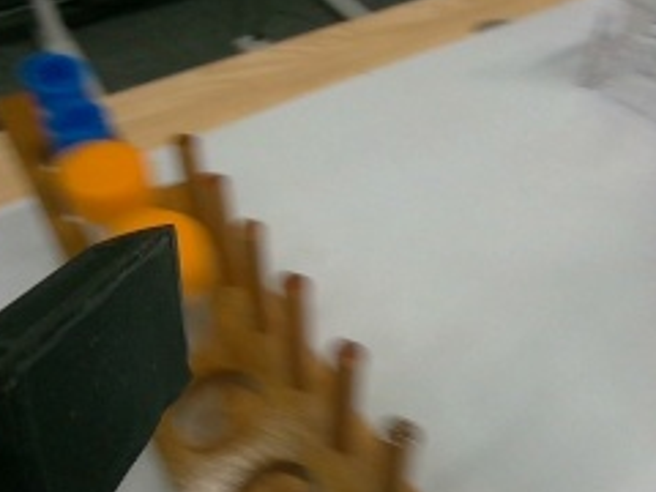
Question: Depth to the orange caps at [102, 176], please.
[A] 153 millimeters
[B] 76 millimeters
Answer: [A] 153 millimeters

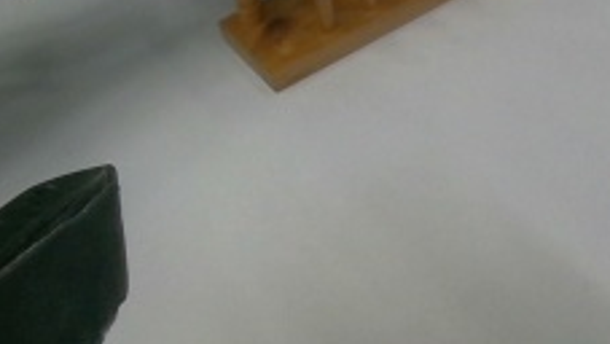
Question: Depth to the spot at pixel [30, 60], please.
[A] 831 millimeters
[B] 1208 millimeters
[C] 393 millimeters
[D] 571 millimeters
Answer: [C] 393 millimeters

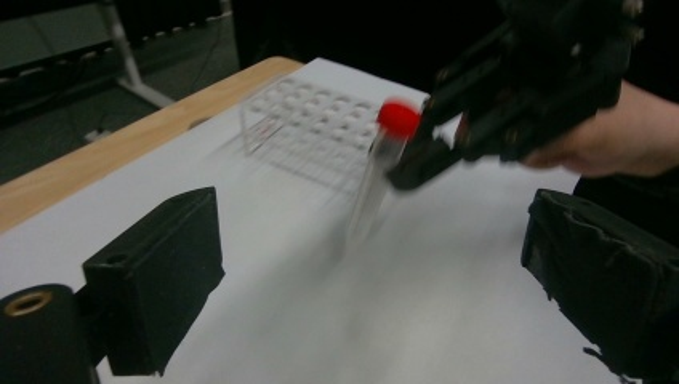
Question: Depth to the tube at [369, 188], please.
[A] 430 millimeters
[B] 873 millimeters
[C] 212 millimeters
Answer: [C] 212 millimeters

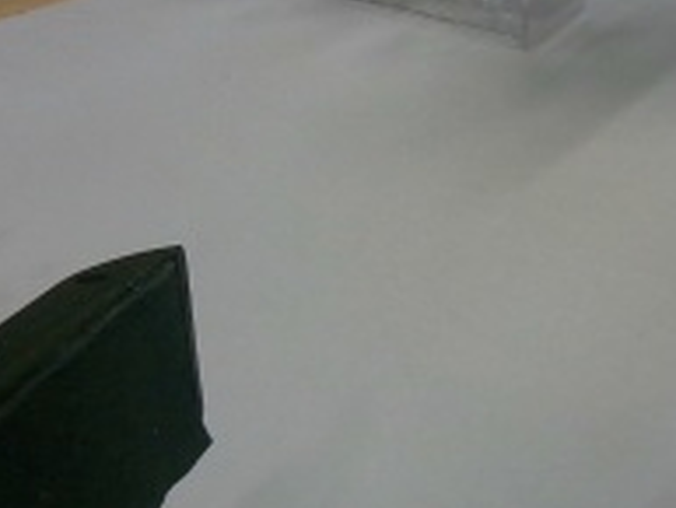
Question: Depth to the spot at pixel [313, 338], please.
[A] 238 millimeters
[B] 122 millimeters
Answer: [A] 238 millimeters

